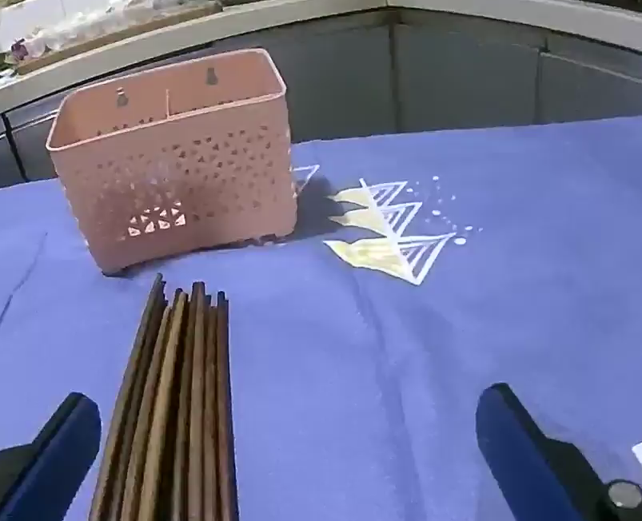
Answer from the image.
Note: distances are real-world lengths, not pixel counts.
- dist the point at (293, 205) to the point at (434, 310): 13.1 centimeters
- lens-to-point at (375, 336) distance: 26.8 centimeters
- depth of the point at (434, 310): 27.8 centimeters
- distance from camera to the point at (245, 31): 79.4 centimeters
